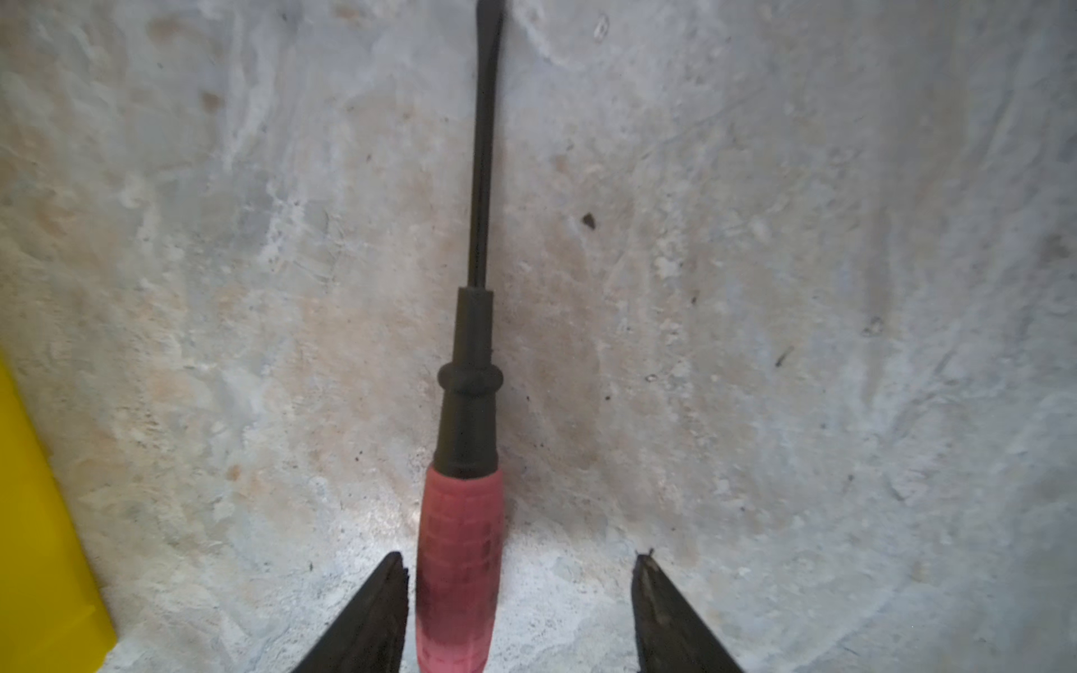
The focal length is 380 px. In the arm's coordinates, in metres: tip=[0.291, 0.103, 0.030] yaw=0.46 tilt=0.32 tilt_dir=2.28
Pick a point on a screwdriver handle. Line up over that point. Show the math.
Screwdriver handle: at (461, 524)
Where the gripper would land: (523, 528)
Error right in the picture ~ -0.013 m
Error up in the picture ~ 0.013 m
Picture right, in the arm's axes = (cos(yaw), sin(yaw)) = (cos(0.46), sin(0.46)) = (0.896, 0.444)
Picture up, in the arm's axes = (-sin(yaw), cos(yaw)) = (-0.444, 0.896)
Move = error right * picture right + error up * picture up = -0.013 * (0.896, 0.444) + 0.013 * (-0.444, 0.896) = (-0.017, 0.006) m
New position = tip + move = (0.291, 0.103) + (-0.017, 0.006) = (0.274, 0.109) m
Length of the move = sqrt((-0.017)**2 + 0.006**2) = 0.018 m
Already lined up (within 0.02 m)? 0.018 < 0.02, so yes
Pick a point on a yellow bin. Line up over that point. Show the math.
Yellow bin: at (80, 636)
Where the gripper would land: (523, 528)
Error right in the picture ~ -0.134 m
Error up in the picture ~ -0.033 m
Picture right, in the arm's axes = (cos(yaw), sin(yaw)) = (cos(0.46), sin(0.46)) = (0.896, 0.444)
Picture up, in the arm's axes = (-sin(yaw), cos(yaw)) = (-0.444, 0.896)
Move = error right * picture right + error up * picture up = -0.134 * (0.896, 0.444) + (-0.033) * (-0.444, 0.896) = (-0.105, -0.089) m
New position = tip + move = (0.291, 0.103) + (-0.105, -0.089) = (0.186, 0.014) m
Length of the move = sqrt((-0.105)**2 + (-0.089)**2) = 0.138 m
Already lined up (within 0.02 m)? 0.138 >= 0.02, so no
